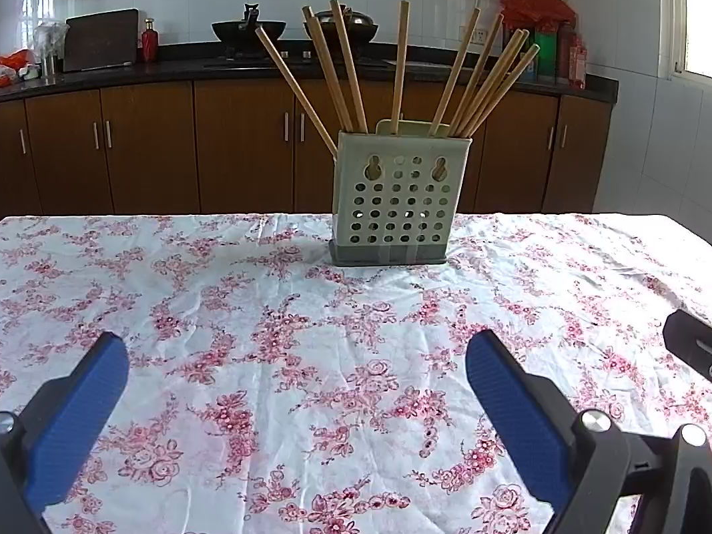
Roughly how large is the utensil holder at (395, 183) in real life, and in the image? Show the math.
Actual span: about 15.7 cm
Opposite edges: (395, 264), (405, 120)
Apparent span = sqrt((405 - 395)^2 + (264 - 120)^2) = 144 px
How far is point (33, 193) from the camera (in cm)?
155.7
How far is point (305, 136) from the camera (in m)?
1.547
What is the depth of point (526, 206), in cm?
172.2
